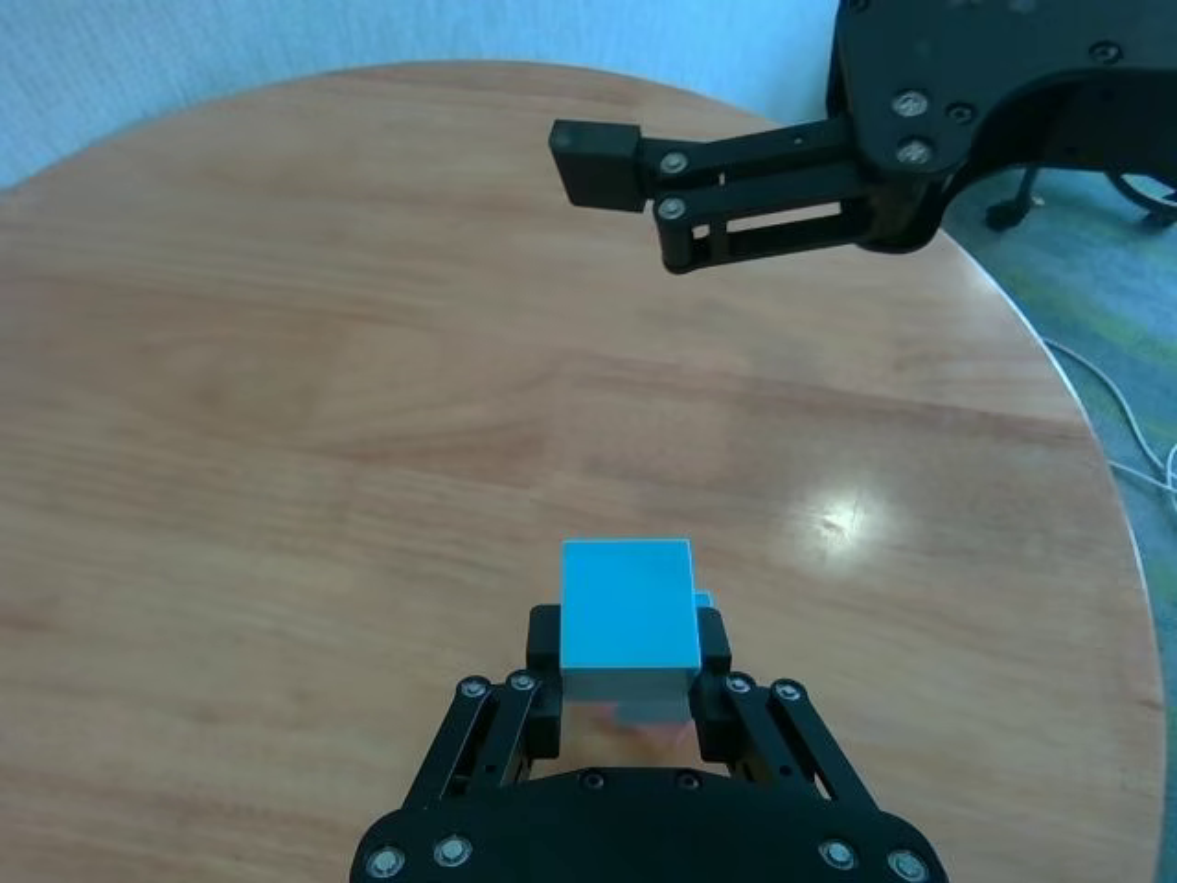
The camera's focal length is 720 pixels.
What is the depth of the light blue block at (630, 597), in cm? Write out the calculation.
Actual size: about 3.7 cm
Edge pixels: (630, 539), (630, 701)
Size in pixels = 701 - 539 = 162 px
Depth = focal length * actual size / size in pixels = 720 * 3.7 / 162 = 16.4 cm
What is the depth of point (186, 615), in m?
0.269
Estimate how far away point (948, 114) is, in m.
0.123
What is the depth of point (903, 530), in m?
0.288
